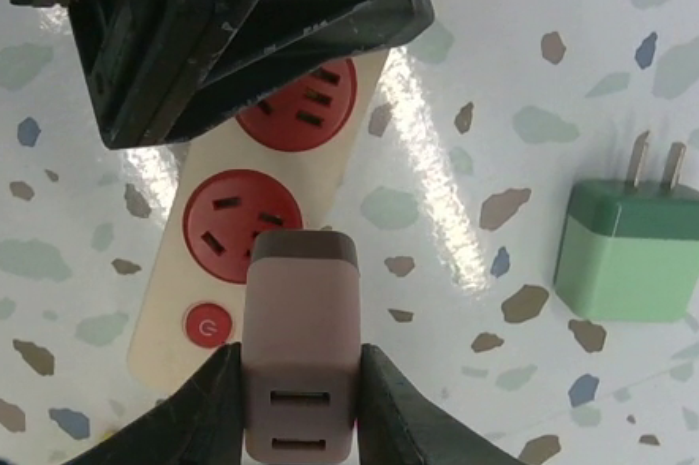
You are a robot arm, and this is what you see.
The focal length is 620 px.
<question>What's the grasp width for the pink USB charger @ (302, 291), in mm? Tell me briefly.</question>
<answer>The real-world width of the pink USB charger @ (302, 291) is close to 24 mm.</answer>
